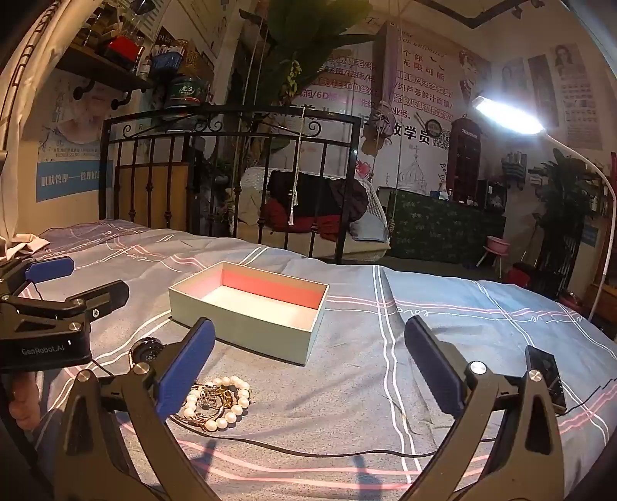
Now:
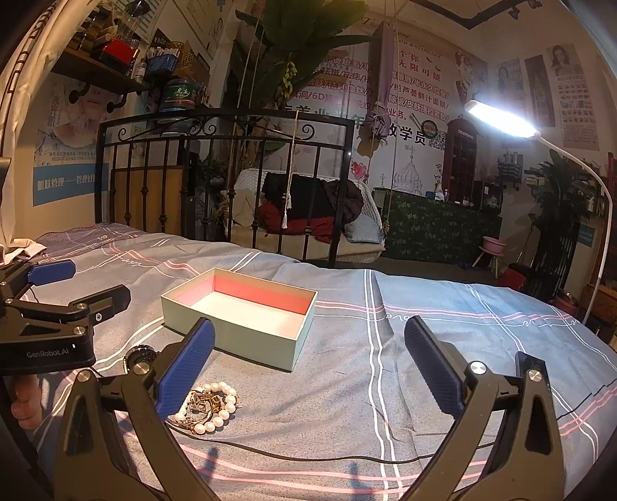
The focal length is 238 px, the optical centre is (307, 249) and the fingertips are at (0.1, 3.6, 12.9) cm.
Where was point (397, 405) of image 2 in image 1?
[414, 398]
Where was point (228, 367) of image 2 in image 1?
[239, 361]
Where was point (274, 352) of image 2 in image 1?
[287, 345]
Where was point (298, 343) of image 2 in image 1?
[312, 336]
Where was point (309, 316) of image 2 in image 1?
[321, 310]
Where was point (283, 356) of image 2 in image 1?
[296, 349]
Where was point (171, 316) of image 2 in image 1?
[179, 310]
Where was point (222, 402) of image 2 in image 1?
[234, 397]
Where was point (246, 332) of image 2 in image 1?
[260, 324]
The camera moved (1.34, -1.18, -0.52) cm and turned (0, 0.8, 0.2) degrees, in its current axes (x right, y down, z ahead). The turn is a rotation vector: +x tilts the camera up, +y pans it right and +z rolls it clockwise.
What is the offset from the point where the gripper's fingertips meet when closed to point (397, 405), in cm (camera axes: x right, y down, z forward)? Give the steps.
In image 1: (414, 398)
Lens distortion: too large to triangulate
Estimated depth ~ 20.9 cm
Right of the camera ~ 10.1 cm
Down from the camera ~ 17.4 cm
Offset = (right, down, depth) - fingertips = (10.1, 17.4, 20.9) - (0.1, 3.6, 12.9) = (10.0, 13.8, 8.0) cm
Between the fingers? no
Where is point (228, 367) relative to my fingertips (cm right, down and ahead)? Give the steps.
In image 1: (239, 361)
Lens distortion: too large to triangulate
Estimated depth ~ 24.5 cm
Right of the camera ~ -9.3 cm
Down from the camera ~ 13.9 cm
Offset = (right, down, depth) - fingertips = (-9.3, 13.9, 24.5) - (0.1, 3.6, 12.9) = (-9.4, 10.3, 11.6) cm
Between the fingers? no
